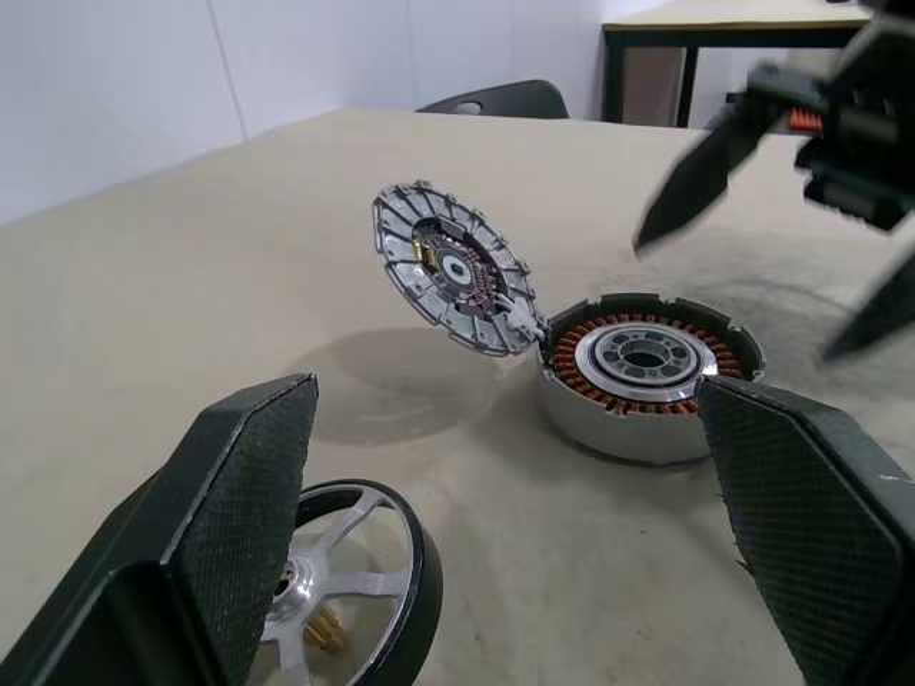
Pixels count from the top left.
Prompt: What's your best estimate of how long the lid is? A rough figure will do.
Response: Maybe 8 cm.

